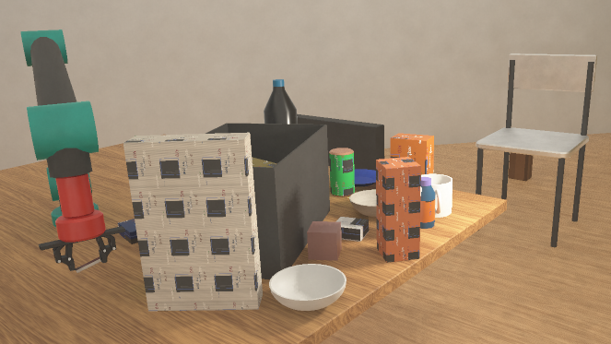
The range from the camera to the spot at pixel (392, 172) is 40.5 inches.
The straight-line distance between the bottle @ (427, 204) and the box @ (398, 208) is 7.5 inches.
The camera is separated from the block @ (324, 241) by 43.1 inches.
